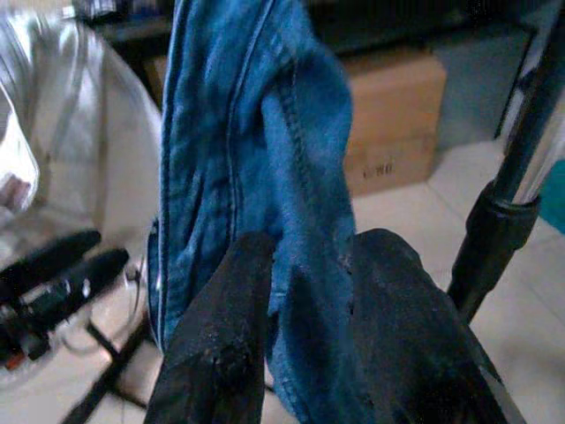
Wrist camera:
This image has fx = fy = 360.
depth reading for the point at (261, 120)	6.0 inches
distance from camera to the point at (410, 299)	2.6 inches
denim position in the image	(300, 221)
